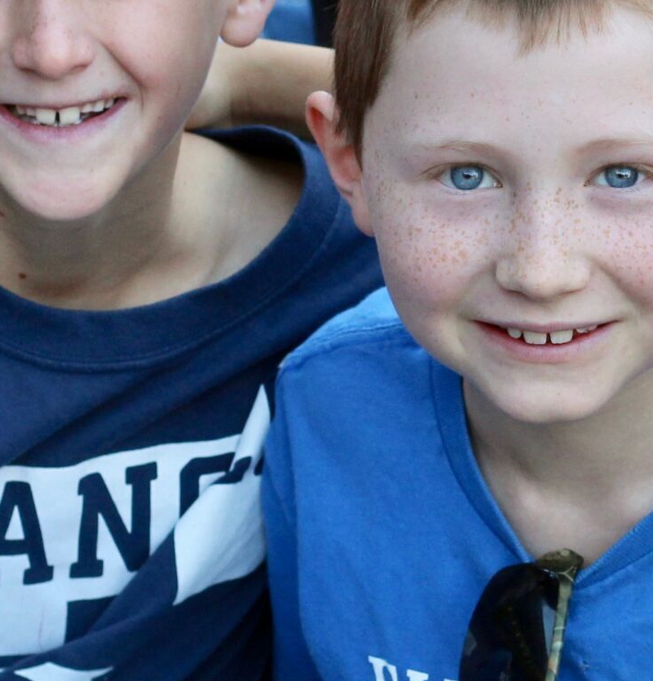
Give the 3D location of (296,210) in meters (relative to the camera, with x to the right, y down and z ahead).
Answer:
(-0.03, -0.11, 1.77)

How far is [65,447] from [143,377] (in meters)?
0.09

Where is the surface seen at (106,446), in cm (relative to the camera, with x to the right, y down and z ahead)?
(-19, 9, 173)

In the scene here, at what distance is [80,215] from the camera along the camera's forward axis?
165 centimetres

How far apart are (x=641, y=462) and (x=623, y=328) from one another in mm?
146

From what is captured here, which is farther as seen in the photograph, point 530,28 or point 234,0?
point 234,0

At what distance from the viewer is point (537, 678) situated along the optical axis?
1.51 metres

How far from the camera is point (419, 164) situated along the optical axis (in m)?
1.42

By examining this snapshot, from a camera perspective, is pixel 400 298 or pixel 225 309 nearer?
pixel 400 298

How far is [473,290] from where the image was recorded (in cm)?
143

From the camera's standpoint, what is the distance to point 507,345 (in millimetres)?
1442

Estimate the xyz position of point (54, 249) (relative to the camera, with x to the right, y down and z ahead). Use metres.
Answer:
(-0.23, -0.08, 1.72)

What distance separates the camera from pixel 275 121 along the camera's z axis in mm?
2013

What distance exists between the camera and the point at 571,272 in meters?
1.38

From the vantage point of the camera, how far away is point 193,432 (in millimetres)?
1746

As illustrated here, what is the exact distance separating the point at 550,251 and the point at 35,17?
1.54ft

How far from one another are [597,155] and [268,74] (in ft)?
2.18

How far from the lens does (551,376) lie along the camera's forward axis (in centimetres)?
143

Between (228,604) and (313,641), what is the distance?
14 centimetres

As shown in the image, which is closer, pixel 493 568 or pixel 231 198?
pixel 493 568

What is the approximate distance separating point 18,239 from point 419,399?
14.7 inches
